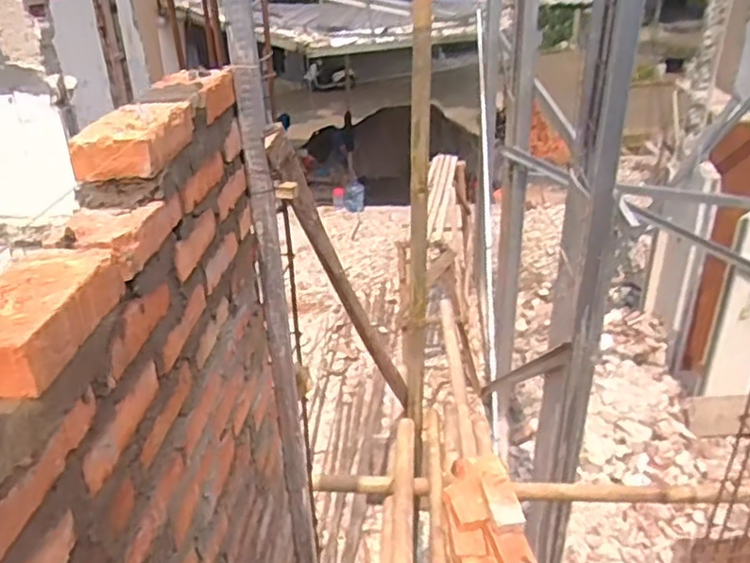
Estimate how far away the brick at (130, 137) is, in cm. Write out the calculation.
Endpoints: (68, 147), (192, 137)
Physical size ≈ 13.5 cm
Apparent size = √((192 − 68)² + (147 − 137)²) = 124 px
Focal length ≈ 660 px
Distance from the camera = focal length × physical size / apparent size = 660 × 13.5 / 124 = 71.9 cm
